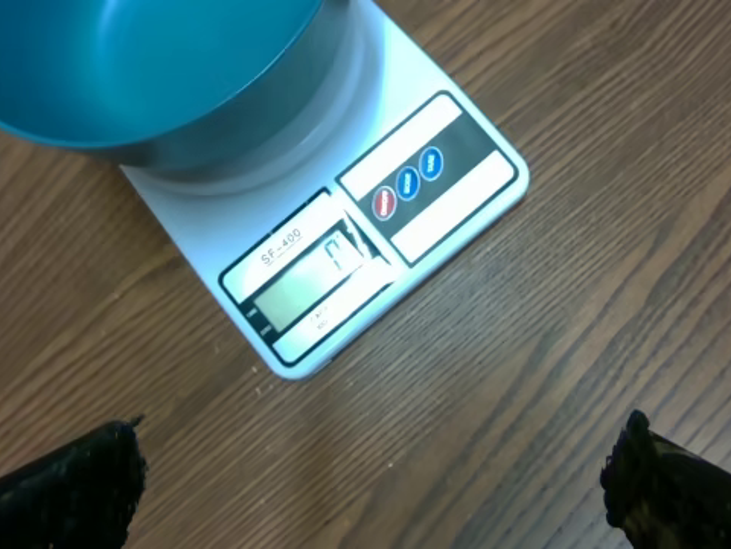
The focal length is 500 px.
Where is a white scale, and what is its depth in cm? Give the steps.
Pixel: (316, 227)
Edges: (204, 281), (460, 89)
Size in the image = sqrt((460 - 204)**2 + (281 - 89)**2) = 320 px
True size ~ 15.1 cm
Distance from the camera = focal length * true size / size in the image = 500 * 15.1 / 320 = 23.6 cm
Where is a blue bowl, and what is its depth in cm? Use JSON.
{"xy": [154, 84], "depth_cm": 23.5}
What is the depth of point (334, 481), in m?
0.23
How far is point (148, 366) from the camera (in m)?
0.25
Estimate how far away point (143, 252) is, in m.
0.26
